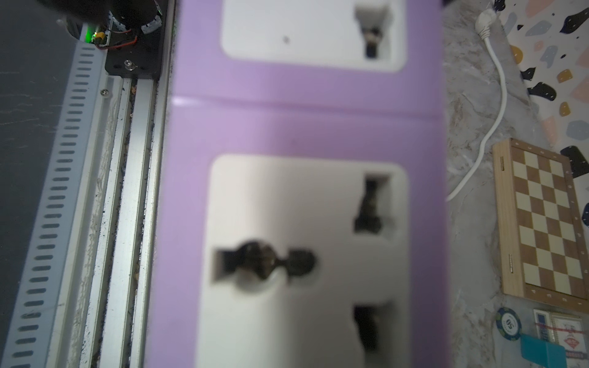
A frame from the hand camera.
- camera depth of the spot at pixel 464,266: 0.315 m.
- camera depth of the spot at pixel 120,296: 0.240 m.
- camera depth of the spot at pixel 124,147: 0.290 m.
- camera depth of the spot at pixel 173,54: 0.330 m.
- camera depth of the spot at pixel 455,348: 0.282 m.
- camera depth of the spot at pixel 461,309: 0.297 m.
